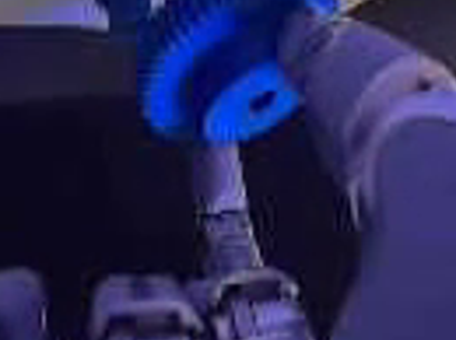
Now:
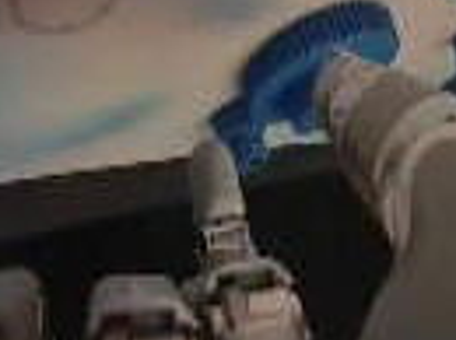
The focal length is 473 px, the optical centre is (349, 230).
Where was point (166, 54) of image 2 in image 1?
out of view
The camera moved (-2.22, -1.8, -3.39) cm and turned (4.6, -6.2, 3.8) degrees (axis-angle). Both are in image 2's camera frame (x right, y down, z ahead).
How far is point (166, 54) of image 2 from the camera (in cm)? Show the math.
In image 1: out of view, so can't triangulate
Depth ≈ 13.3 cm
